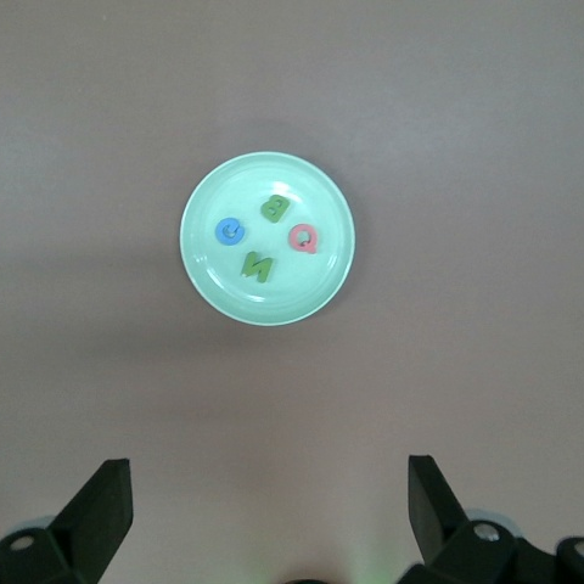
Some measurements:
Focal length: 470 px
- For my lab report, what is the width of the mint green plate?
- 7.9 in.
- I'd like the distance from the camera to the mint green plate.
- 21.9 in.
